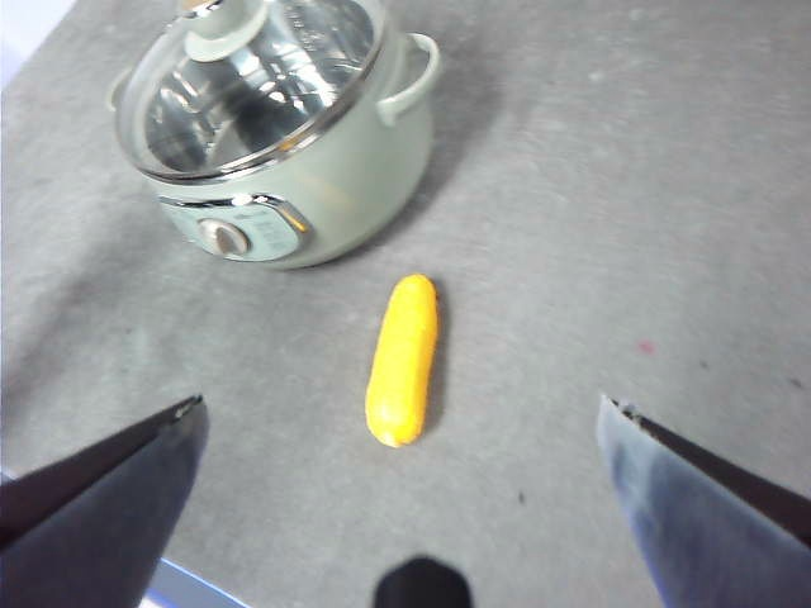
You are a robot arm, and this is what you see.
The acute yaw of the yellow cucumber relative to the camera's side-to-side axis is 82 degrees.
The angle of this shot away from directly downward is 32 degrees.
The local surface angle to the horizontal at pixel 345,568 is 0 degrees.
